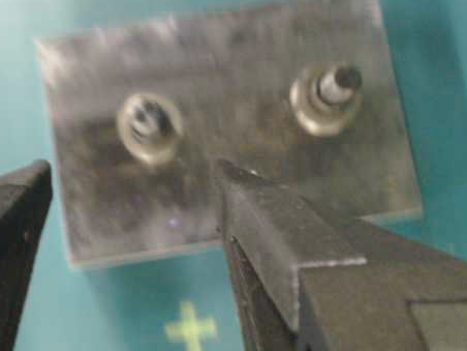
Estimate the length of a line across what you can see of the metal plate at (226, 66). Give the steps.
Actual size ≈ 14.7 cm
Edges: (57, 153), (398, 98)
Size in the image = √((398 − 57)² + (153 − 98)²) = 345 px
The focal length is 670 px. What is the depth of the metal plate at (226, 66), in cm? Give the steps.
Depth = focal length × actual size ÷ size in the image = 670 × 14.7 ÷ 345 = 28.5 cm
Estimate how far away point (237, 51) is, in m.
0.29
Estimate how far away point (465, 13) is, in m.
0.31
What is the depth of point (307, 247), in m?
0.10
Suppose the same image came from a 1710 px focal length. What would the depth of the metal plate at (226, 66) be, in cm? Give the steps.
Depth = focal length × actual size ÷ size in the image = 1710 × 14.7 ÷ 345 = 72.9 cm
